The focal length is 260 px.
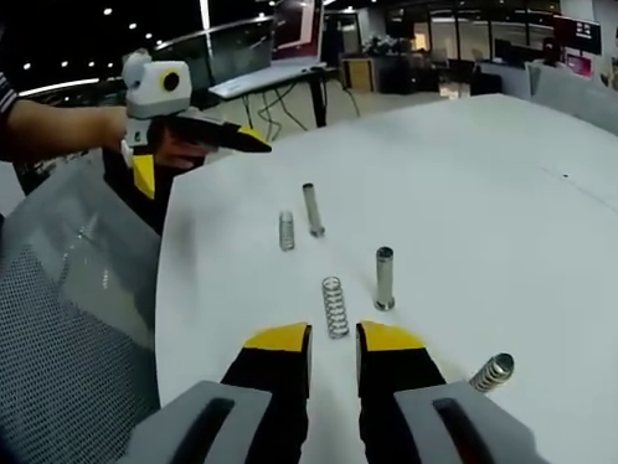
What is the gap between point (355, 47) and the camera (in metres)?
4.650

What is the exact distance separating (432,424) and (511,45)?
542.8 cm

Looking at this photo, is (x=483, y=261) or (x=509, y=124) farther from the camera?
(x=509, y=124)

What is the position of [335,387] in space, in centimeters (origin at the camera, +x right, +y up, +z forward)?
(1.6, -10.4, 15.3)

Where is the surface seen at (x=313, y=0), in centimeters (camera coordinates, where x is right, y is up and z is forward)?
(0.0, 56.8, 46.4)

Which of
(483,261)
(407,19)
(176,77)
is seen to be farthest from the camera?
(407,19)

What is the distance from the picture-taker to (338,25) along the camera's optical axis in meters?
4.361

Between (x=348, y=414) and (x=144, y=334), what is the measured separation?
21.2cm

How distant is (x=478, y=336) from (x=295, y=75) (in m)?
0.592

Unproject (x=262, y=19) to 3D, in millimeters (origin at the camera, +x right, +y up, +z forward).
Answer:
(-1067, 4420, 4140)

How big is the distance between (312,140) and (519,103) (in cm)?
82.0

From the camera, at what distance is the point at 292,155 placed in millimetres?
487

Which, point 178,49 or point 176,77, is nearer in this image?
point 176,77

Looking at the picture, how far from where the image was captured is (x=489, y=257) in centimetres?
20.6

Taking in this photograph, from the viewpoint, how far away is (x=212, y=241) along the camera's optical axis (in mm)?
311

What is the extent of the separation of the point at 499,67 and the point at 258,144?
4.596 m

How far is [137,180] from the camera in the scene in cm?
19.1

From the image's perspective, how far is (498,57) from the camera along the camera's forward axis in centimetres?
289.9

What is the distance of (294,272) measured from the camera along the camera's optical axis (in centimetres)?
24.7

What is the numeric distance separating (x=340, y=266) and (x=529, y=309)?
6.95 inches

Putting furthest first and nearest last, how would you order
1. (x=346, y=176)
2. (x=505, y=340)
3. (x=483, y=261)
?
(x=346, y=176), (x=483, y=261), (x=505, y=340)

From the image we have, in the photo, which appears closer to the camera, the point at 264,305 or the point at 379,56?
the point at 264,305

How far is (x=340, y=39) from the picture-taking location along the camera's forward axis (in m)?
4.523
